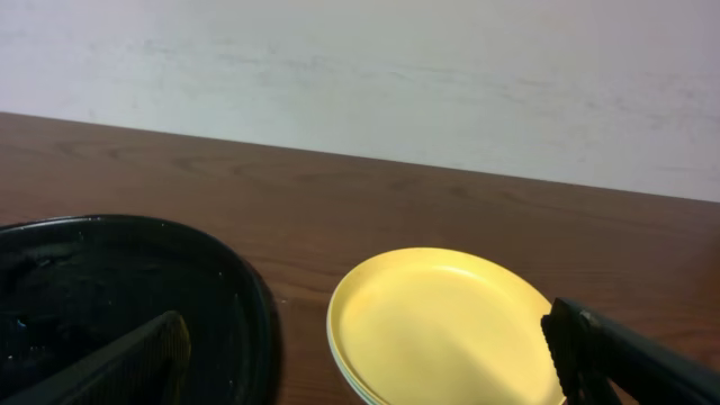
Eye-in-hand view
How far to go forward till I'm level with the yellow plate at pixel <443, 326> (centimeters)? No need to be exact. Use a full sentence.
Along where the gripper points, the separation between its tips and the yellow plate at pixel <443, 326> is 17 centimeters.
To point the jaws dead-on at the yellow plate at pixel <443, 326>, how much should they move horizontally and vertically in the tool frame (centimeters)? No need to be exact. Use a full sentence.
Aligning the claw with the yellow plate at pixel <443, 326> in gripper coordinates takes 7 centimeters right and 15 centimeters down.
